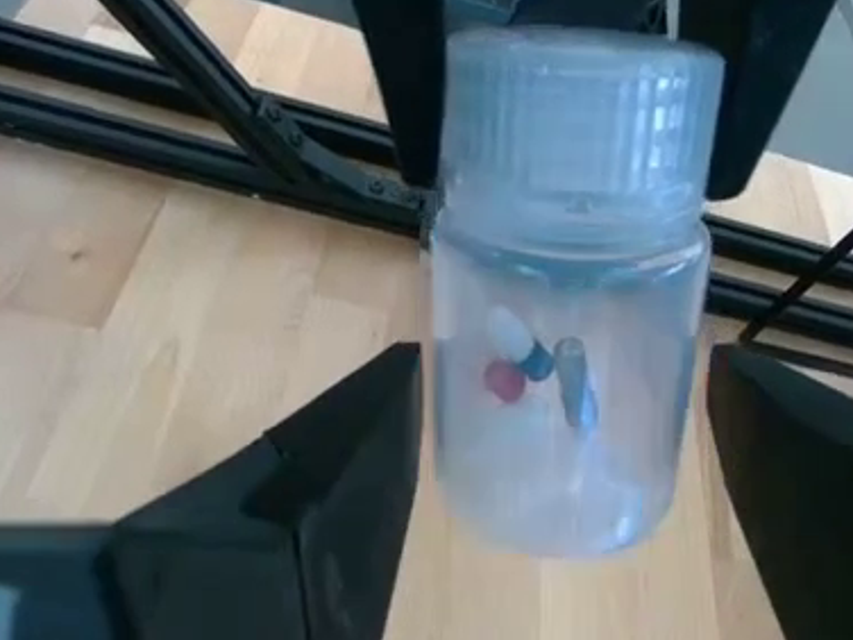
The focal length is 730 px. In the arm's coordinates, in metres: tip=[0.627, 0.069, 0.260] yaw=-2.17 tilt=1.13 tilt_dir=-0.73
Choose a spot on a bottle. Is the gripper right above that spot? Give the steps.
Bottle: at (570, 237)
Spot straight below the gripper: (563, 390)
Offset right in the image ≈ -0.013 m
Offset up in the image ≈ -0.008 m (measured in the arm's xy plane; from this camera angle, the point appears above the landing spot)
Image right, in the arm's axes = (cos(yaw), sin(yaw)) = (cos(-2.17), sin(-2.17)) = (-0.564, -0.826)
Image up, in the arm's axes = (-sin(yaw), cos(yaw)) = (0.826, -0.564)
Move = offset right · image right + offset up · image up = -0.013 · (-0.564, -0.826) + (-0.008) · (0.826, -0.564) = (0.001, 0.015) m
New position = tip + move = (0.627, 0.069) + (0.001, 0.015) = (0.628, 0.084) m
Length of the move = √(0.001² + 0.015²) = 0.015 m
Lined up (within 0.02 m)? 0.015 < 0.02, so yes
